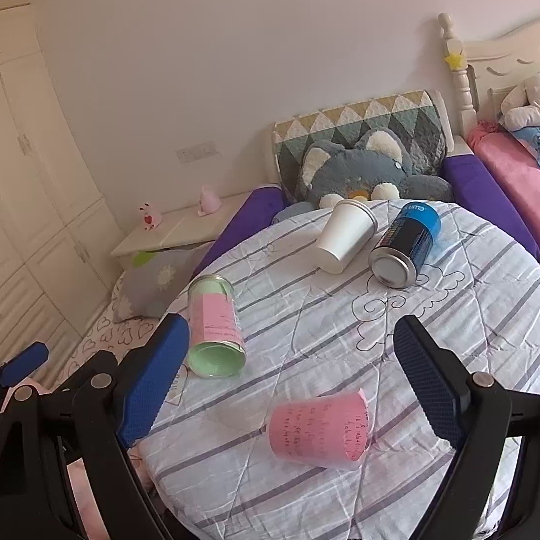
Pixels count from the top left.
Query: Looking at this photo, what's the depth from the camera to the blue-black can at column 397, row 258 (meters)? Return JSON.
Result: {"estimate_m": 0.333}
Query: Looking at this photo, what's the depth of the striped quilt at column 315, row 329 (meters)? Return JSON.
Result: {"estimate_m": 0.354}
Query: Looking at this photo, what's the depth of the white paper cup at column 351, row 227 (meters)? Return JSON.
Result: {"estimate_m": 0.423}
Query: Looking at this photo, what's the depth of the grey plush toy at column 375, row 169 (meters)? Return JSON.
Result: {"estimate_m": 0.977}
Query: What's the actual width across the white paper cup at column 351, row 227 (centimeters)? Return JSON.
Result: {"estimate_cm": 6.0}
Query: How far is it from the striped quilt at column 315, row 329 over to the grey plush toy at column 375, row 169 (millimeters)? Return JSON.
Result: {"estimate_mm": 757}
